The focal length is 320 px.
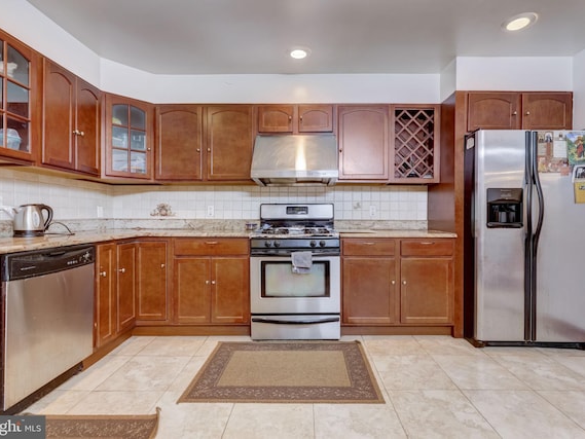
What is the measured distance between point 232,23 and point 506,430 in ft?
10.0

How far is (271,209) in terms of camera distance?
348 cm

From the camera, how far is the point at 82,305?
2.26 m

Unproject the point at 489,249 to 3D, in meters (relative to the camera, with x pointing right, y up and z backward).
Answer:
(1.62, -0.24, -2.61)

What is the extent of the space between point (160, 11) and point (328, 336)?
283 centimetres

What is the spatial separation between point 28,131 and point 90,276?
1.03m

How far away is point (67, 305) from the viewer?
6.95 ft

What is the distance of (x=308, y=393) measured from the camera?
200 centimetres

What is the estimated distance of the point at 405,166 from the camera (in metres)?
3.31

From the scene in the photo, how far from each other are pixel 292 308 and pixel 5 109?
7.85ft

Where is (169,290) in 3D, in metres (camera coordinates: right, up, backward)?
(-1.10, -0.64, -2.96)

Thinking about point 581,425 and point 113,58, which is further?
point 113,58

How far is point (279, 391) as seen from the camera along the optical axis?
6.66ft

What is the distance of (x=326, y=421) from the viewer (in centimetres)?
173

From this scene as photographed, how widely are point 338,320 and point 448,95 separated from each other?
2343mm

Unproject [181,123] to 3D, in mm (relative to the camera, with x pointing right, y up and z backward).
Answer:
(-1092, 945, -3251)

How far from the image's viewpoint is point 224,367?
2346mm

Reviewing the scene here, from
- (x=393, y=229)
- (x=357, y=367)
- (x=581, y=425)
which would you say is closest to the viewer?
(x=581, y=425)

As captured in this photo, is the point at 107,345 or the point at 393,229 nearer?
the point at 107,345

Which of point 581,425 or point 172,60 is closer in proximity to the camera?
point 581,425

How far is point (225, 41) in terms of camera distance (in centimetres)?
268

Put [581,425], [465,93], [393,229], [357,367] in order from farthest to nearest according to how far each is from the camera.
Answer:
[393,229] → [465,93] → [357,367] → [581,425]

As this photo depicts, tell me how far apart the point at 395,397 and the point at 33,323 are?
2.12m
